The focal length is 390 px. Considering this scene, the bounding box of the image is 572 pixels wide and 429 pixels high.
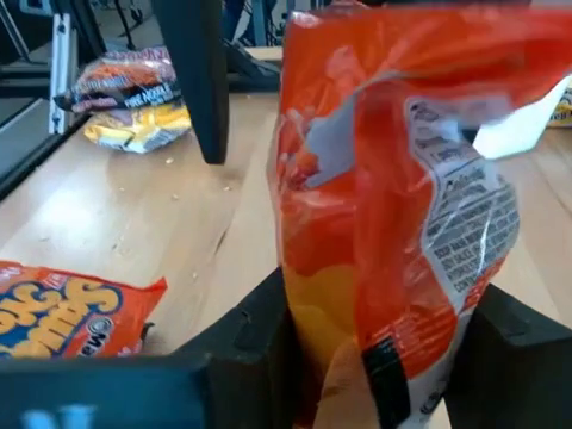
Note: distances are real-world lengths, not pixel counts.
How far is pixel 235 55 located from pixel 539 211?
0.403m

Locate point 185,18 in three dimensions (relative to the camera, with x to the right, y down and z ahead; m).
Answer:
(-0.024, -0.047, 0.094)

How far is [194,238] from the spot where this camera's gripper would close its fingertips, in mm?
232

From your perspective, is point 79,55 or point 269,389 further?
point 79,55

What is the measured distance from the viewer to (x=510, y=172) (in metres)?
0.349

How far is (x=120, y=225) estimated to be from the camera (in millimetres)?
344

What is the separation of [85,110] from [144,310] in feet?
0.931

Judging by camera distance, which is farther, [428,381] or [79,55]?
[79,55]

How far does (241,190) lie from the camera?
1.206 feet

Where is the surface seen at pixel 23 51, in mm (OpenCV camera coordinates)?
(-1909, -1187, 2932)

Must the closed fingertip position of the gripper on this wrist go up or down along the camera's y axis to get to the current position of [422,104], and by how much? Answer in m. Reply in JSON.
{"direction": "up", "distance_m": 0.036}

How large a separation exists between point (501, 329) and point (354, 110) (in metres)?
0.043

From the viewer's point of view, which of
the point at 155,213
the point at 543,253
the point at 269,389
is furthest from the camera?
the point at 155,213

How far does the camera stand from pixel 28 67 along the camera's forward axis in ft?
2.001

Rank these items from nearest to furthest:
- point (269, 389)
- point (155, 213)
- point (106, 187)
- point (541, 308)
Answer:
1. point (269, 389)
2. point (541, 308)
3. point (155, 213)
4. point (106, 187)

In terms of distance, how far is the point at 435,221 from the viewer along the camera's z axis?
0.064m

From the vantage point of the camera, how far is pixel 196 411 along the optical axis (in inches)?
1.46

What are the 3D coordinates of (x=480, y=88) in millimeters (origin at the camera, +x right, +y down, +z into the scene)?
(32, -20, 60)

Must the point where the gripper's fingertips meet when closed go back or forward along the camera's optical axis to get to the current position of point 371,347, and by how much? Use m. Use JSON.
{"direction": "back", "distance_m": 0.040}

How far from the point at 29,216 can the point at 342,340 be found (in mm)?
383

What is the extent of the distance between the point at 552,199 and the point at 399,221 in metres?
0.329

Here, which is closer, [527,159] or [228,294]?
[228,294]

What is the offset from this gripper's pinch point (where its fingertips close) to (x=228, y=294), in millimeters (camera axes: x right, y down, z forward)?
(-58, 38, 167)

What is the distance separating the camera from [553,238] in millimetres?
282

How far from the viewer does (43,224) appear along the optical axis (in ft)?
1.167

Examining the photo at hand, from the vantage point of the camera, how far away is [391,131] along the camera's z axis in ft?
0.201

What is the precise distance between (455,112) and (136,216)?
1.086ft
